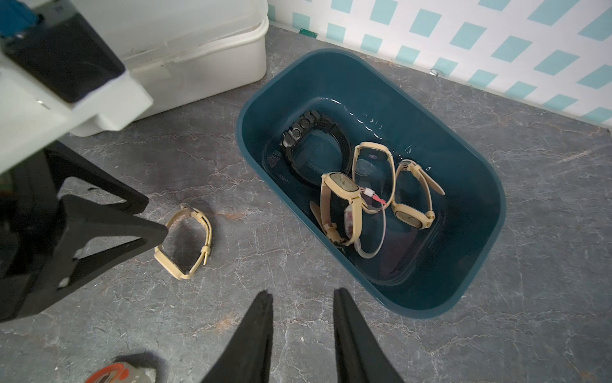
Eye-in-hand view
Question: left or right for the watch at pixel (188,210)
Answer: Left.

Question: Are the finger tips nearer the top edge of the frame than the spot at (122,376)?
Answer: Yes.

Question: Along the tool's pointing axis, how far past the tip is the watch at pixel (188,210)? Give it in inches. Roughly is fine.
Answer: 5 inches ahead.

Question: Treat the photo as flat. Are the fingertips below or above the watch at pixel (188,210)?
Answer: The fingertips appear below the watch at pixel (188,210) in the photo.

